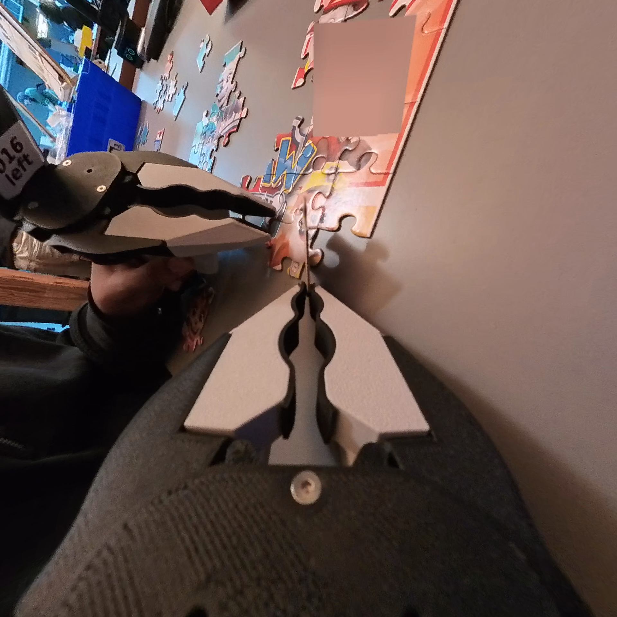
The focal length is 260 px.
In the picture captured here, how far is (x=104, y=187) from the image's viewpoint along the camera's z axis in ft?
0.569

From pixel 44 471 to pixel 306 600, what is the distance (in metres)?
0.265

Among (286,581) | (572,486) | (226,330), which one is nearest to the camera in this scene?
(286,581)

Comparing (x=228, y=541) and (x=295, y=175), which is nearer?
(x=228, y=541)

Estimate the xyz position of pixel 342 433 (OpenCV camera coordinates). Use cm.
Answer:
(0.9, 3.5, 7.2)

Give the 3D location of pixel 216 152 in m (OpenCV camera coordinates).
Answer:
(-0.100, -0.170, 0.281)

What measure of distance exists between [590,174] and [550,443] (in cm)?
8.6

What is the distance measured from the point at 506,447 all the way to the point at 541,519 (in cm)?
2.0

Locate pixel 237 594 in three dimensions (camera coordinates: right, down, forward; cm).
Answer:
(-1.0, 4.2, 3.8)

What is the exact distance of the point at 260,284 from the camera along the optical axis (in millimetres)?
197

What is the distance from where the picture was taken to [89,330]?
0.835 feet

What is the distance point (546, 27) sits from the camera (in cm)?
9.5

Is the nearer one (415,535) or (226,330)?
(415,535)

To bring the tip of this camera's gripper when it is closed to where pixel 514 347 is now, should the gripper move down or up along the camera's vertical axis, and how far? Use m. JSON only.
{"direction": "down", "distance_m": 0.028}

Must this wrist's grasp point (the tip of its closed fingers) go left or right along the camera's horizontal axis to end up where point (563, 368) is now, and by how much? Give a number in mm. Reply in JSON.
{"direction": "right", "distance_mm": 80}

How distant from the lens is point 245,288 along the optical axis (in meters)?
0.210

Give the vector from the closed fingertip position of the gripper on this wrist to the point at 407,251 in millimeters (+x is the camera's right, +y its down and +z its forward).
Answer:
(46, -12, -32)

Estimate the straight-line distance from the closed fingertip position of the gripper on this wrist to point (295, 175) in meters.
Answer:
0.086

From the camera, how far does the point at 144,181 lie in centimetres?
18.0

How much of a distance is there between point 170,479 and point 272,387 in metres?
0.031

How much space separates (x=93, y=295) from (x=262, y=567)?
256 millimetres

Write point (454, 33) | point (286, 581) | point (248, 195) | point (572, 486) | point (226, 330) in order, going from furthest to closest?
point (226, 330)
point (248, 195)
point (454, 33)
point (572, 486)
point (286, 581)

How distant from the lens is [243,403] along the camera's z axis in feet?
0.231

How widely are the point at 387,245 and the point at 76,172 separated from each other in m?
0.216

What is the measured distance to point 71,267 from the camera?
169.9cm

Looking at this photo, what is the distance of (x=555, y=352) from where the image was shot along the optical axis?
83mm
